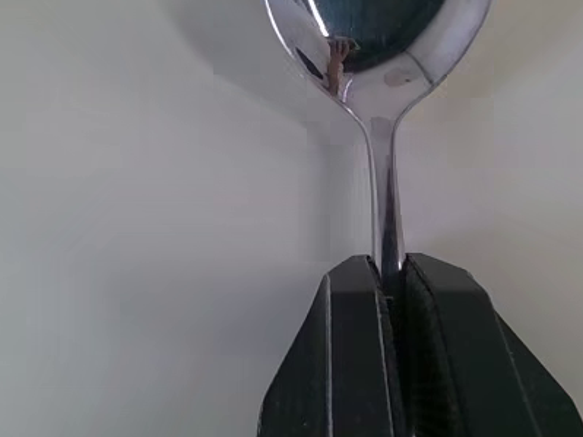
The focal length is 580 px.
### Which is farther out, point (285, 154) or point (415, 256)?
That's point (285, 154).

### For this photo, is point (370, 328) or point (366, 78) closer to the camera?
Point (370, 328) is closer.

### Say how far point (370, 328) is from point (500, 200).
About 48mm.

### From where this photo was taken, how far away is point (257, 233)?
About 108mm from the camera.

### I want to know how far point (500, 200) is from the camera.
106mm, roughly.

